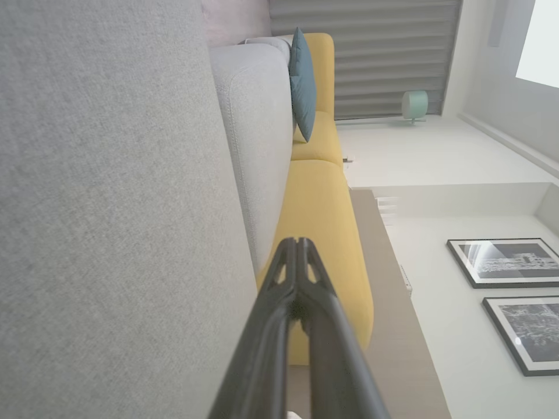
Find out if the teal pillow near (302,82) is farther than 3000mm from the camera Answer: No.
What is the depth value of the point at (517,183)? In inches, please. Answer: Maybe 76.0in.
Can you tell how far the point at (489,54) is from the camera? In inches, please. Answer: About 118.4in.
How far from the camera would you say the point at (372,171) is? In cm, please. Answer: Around 228.2cm.
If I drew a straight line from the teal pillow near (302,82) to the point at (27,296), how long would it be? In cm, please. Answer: ~167.4cm
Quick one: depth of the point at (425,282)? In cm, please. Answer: It's 158.3cm away.
